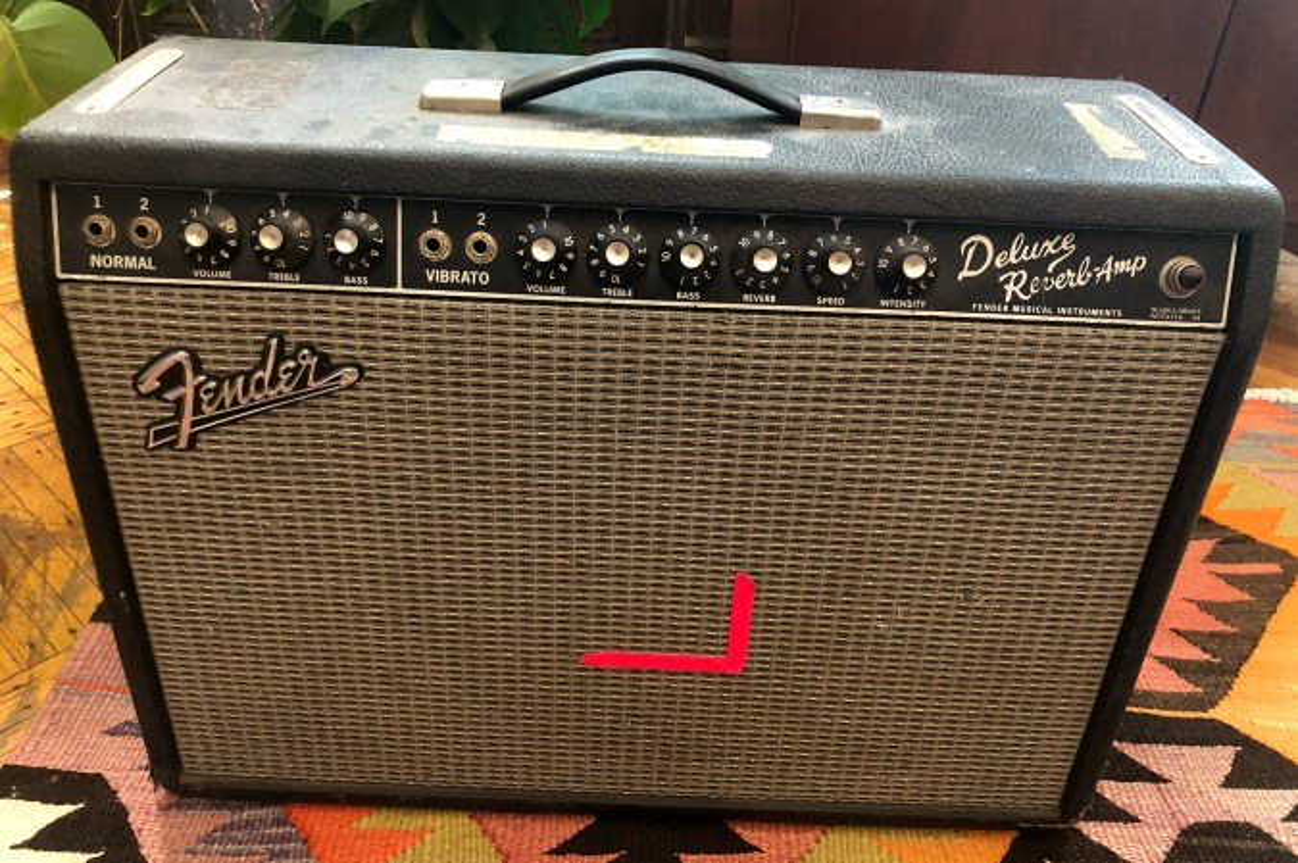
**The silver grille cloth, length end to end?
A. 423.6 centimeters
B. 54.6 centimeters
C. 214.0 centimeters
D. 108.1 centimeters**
B

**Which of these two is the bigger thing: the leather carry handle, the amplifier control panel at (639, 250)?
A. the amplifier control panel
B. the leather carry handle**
A

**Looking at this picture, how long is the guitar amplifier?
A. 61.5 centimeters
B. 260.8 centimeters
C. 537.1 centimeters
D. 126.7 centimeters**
A

